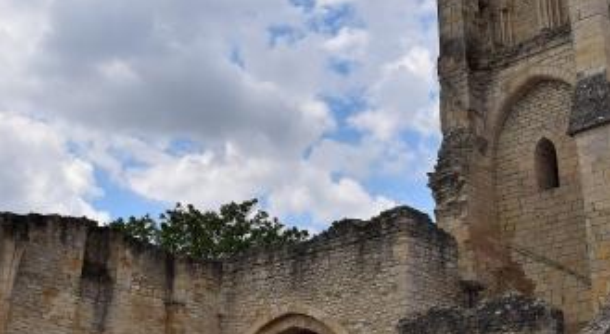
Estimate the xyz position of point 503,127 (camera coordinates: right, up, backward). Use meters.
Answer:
(3.56, 0.72, -16.36)

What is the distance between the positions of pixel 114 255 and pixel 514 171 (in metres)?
7.03

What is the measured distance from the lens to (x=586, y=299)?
46.9 feet

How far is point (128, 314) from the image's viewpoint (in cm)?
1411

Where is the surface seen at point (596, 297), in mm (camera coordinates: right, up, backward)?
(3932, -1769, -12330)

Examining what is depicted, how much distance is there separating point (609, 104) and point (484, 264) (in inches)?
137

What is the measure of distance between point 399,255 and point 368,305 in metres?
0.89

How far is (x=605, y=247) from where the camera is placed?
12.6m

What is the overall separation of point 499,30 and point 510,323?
7986 mm

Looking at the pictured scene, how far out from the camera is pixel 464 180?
1558cm

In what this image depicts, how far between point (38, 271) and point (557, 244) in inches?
324

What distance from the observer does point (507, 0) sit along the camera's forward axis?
17.3 meters

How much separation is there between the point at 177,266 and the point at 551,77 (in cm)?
717

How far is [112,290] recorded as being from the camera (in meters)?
14.0

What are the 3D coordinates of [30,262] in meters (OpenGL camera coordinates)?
(-4.02, -1.40, -13.12)

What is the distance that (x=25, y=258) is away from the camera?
42.8ft

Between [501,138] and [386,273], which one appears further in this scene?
[501,138]

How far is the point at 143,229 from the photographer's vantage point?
24.0m

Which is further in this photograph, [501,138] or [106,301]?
[501,138]

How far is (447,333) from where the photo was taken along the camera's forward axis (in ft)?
36.9
